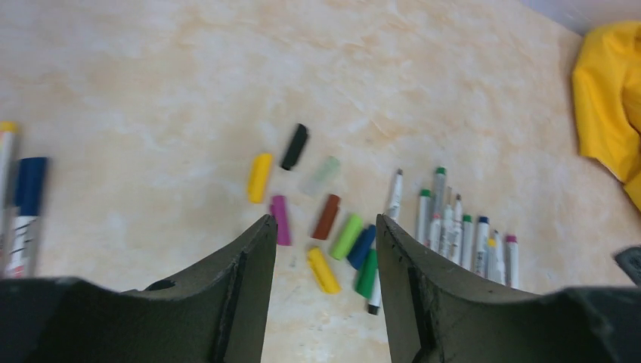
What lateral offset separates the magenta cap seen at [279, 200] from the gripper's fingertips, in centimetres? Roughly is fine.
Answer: 4 cm to the left
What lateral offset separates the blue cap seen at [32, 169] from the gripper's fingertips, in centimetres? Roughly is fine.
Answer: 20 cm to the left
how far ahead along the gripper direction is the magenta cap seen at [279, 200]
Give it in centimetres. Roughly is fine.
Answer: 8 cm
